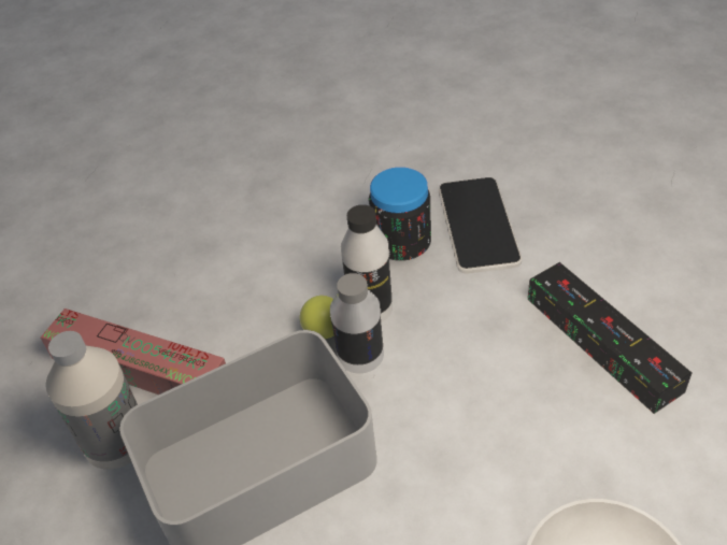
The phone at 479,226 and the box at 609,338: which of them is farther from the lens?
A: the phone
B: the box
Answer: A: the phone
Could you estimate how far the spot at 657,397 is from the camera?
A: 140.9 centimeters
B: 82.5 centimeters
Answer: B: 82.5 centimeters
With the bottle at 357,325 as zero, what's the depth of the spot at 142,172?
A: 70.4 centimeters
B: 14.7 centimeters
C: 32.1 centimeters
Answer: C: 32.1 centimeters
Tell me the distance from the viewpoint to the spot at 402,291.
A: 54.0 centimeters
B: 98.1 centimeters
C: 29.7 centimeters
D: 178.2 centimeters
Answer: B: 98.1 centimeters
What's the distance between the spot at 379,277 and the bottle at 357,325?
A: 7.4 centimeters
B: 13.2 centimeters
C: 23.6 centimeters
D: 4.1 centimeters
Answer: A: 7.4 centimeters
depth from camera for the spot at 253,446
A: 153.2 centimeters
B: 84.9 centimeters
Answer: B: 84.9 centimeters
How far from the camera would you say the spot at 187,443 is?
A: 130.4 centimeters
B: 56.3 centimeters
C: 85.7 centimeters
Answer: C: 85.7 centimeters
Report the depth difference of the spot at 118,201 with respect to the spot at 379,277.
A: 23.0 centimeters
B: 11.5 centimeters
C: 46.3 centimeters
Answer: A: 23.0 centimeters
